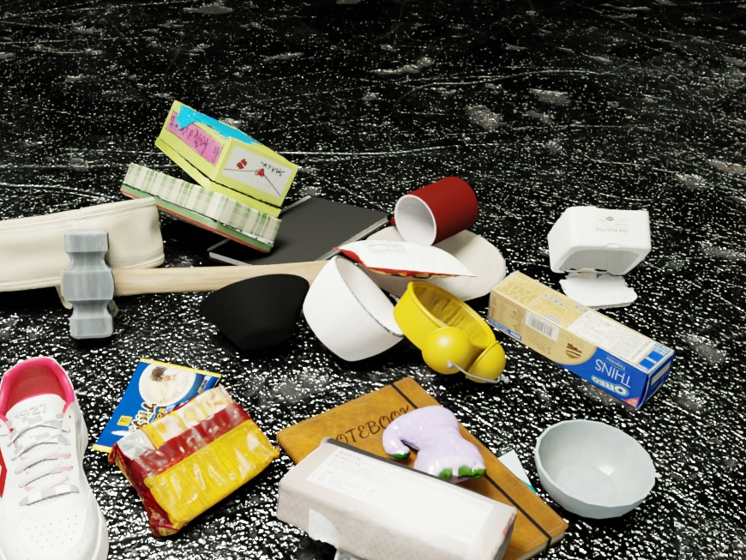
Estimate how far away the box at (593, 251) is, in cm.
98.2
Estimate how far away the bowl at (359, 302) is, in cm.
85.9
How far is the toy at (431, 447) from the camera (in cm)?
72.3
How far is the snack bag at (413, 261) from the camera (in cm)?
91.3
